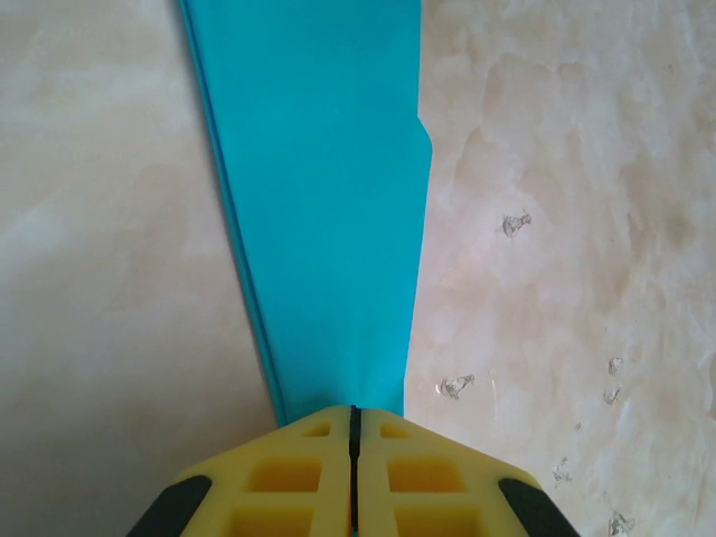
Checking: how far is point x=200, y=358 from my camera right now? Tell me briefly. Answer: The distance from the camera to point x=200, y=358 is 8.2 cm.
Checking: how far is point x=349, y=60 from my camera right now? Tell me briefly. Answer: The distance from the camera to point x=349, y=60 is 10.3 cm.
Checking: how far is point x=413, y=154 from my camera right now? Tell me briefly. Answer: The distance from the camera to point x=413, y=154 is 11.2 cm.
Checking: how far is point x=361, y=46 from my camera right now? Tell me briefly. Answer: The distance from the camera to point x=361, y=46 is 10.6 cm.
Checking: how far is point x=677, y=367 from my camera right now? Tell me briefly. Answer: The distance from the camera to point x=677, y=367 is 18.6 cm.
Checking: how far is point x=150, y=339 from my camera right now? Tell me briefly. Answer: The distance from the camera to point x=150, y=339 is 7.7 cm.
